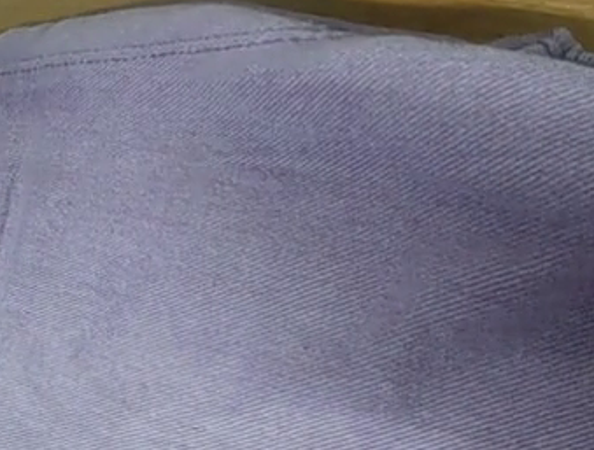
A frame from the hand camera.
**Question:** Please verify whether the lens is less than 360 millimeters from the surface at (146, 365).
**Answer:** Yes

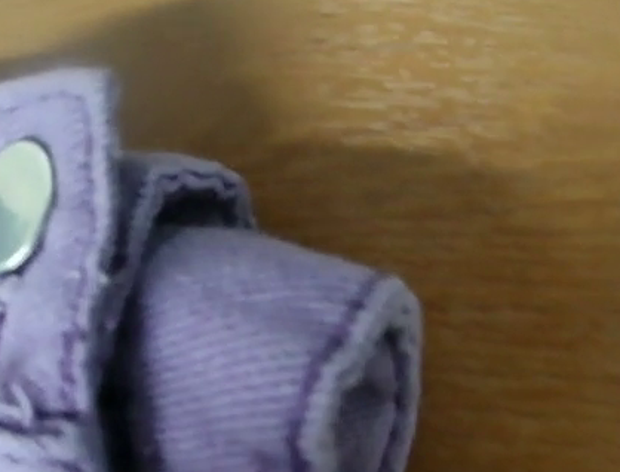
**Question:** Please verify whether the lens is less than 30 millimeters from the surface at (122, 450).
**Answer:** No

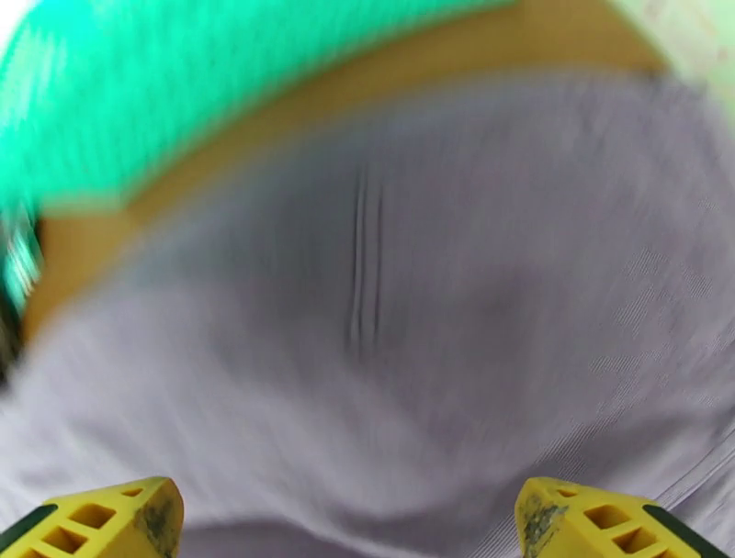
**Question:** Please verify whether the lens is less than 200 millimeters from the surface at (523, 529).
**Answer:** Yes

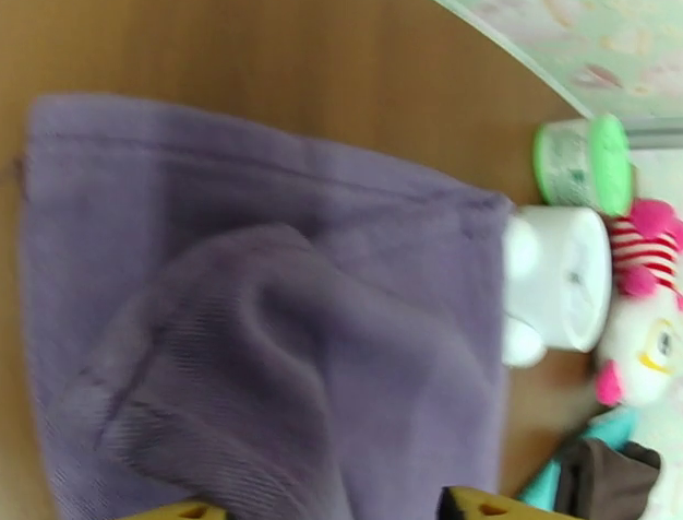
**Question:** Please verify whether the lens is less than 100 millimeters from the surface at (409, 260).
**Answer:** No

